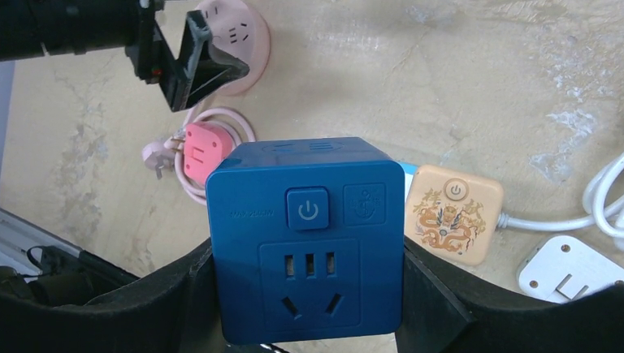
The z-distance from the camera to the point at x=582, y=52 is 26.7 cm.
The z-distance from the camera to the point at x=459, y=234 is 21.9 cm.
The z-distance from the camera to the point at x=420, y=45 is 31.6 cm.
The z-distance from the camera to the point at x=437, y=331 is 8.4 cm.
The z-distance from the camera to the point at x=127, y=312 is 6.2 cm.
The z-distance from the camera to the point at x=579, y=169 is 26.8 cm.
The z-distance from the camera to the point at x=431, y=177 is 22.8 cm.
